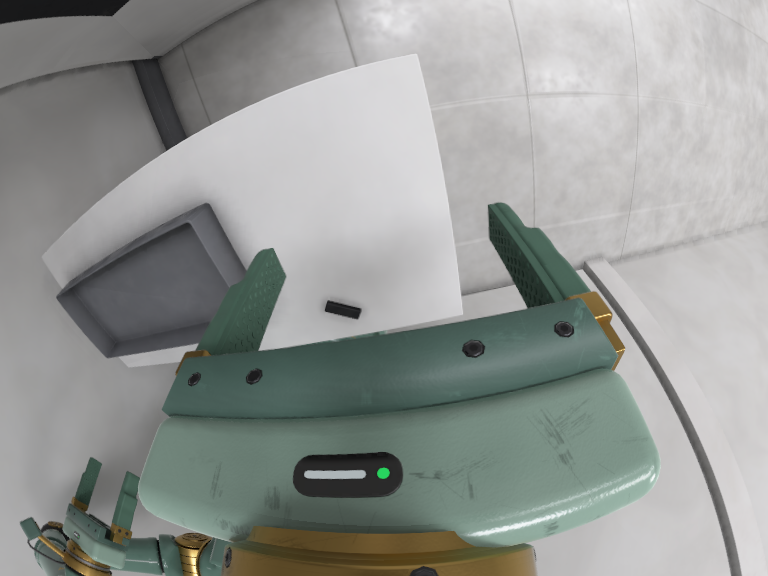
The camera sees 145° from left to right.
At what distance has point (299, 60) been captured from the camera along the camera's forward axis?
2.683ft

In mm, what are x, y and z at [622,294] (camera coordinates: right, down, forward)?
(1120, 31, 1116)

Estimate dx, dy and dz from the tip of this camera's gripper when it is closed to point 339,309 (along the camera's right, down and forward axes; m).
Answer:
(-0.060, 0.054, 0.266)

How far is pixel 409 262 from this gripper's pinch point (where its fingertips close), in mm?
232

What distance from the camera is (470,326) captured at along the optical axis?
0.06 meters

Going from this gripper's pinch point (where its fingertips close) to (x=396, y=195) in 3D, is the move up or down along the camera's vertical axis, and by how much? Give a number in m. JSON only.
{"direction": "up", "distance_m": 0.078}

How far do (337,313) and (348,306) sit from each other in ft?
0.06

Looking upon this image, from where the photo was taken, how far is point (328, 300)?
1.359ft

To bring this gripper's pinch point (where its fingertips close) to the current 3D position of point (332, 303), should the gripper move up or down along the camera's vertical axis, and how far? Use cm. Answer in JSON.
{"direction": "down", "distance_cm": 4.5}

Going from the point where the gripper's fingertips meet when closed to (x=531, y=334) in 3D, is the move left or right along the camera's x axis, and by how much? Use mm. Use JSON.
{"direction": "right", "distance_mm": 33}

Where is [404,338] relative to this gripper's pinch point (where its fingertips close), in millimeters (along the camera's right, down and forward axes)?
(7, 35, -85)

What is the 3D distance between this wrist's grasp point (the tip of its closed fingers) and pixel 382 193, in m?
0.19

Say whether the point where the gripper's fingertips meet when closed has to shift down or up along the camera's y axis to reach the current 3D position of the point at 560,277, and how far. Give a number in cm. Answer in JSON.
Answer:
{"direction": "down", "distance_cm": 2.0}

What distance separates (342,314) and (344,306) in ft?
0.05

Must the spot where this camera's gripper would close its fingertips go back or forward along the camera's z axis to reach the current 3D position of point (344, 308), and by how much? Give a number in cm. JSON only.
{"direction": "forward", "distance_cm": 26.5}

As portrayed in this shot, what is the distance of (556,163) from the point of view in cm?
105.3

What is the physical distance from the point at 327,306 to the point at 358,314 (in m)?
0.04

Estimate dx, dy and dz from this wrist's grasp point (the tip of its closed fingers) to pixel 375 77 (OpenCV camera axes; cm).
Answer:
(-0.6, -17.9, 9.2)

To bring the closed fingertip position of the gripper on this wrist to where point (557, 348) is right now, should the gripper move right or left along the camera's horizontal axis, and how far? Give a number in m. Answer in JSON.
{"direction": "right", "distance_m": 0.037}

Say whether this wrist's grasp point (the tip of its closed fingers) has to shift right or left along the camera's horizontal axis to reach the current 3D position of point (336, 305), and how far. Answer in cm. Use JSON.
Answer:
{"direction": "left", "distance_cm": 6.3}
